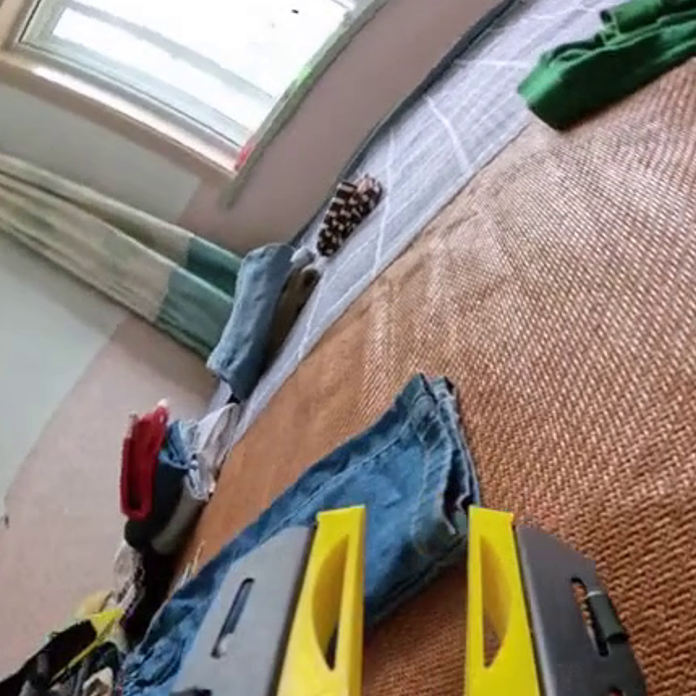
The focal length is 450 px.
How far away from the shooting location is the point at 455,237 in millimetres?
476

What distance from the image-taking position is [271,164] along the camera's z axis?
197.4cm

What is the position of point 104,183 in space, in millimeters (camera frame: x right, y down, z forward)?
(-1122, -833, 2019)

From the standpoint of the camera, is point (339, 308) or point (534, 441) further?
point (339, 308)

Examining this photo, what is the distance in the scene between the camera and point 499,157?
0.515 metres

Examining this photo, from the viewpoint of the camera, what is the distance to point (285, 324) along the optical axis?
3.277ft

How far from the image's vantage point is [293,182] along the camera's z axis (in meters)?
1.999

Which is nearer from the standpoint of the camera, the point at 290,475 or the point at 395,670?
the point at 395,670

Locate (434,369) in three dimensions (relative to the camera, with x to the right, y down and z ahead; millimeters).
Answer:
(64, 15, 340)

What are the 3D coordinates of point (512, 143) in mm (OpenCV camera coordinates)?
(175, -251, 508)

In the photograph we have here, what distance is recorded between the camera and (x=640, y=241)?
223mm

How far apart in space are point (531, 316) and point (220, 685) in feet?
0.862

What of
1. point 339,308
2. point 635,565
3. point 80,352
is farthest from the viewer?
point 80,352

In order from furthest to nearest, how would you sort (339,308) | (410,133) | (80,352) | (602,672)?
1. (80,352)
2. (410,133)
3. (339,308)
4. (602,672)

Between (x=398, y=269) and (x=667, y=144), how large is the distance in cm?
34.6

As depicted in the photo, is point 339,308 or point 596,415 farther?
point 339,308

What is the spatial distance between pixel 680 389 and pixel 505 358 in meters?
0.124

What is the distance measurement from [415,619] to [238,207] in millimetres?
2090

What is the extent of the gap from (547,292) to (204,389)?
6.560 feet

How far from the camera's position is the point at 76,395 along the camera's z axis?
1687mm

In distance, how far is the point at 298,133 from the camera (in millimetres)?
1906

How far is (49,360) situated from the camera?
172.6cm

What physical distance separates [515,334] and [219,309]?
6.262ft
